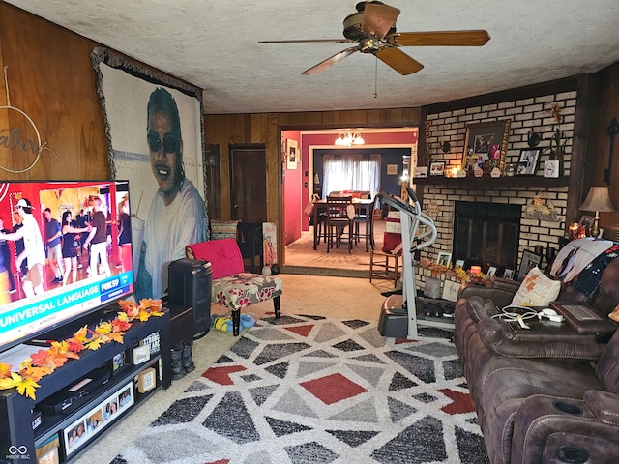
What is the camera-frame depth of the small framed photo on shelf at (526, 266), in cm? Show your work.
Edges: (529, 250), (521, 281)
Actual size across the line of sight ≈ 31.8 cm
Size in pixels = √((529 − 521)² + (281 − 250)²) = 32 px
Focal length ≈ 400 px
Depth = focal length × actual size / size in pixels = 400 × 31.8 / 32 = 397.5 cm
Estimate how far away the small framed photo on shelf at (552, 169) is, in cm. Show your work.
Edges: (551, 160), (551, 178)
Actual size across the line of sight ≈ 16.7 cm
Size in pixels = 178 − 160 = 18 px
Depth = focal length × actual size / size in pixels = 400 × 16.7 / 18 = 371.1 cm
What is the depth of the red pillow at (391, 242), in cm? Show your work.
Edges: (390, 232), (390, 253)
Actual size across the line of sight ≈ 27.7 cm
Size in pixels = 253 − 232 = 21 px
Depth = focal length × actual size / size in pixels = 400 × 27.7 / 21 = 527.6 cm
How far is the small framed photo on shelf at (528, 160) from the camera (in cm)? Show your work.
Edges: (528, 148), (528, 175)
Actual size across the line of sight ≈ 25.9 cm
Size in pixels = 175 − 148 = 27 px
Depth = focal length × actual size / size in pixels = 400 × 25.9 / 27 = 383.7 cm
